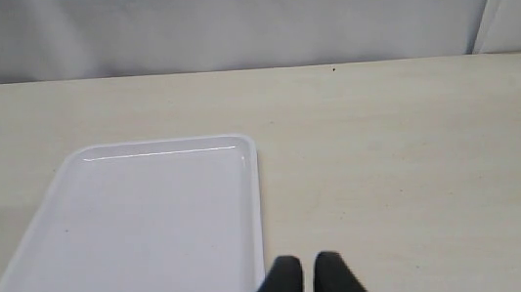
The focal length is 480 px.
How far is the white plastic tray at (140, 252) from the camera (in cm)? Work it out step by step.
True size: about 19.6 cm
Edge pixels: (12, 258), (260, 233)
Size in pixels = sqrt((260 - 12)^2 + (258 - 233)^2) = 249 px
Depth = focal length * true size / size in pixels = 480 * 19.6 / 249 = 37.8 cm
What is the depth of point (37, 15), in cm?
63.1
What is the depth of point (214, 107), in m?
0.597
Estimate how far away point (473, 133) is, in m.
0.519
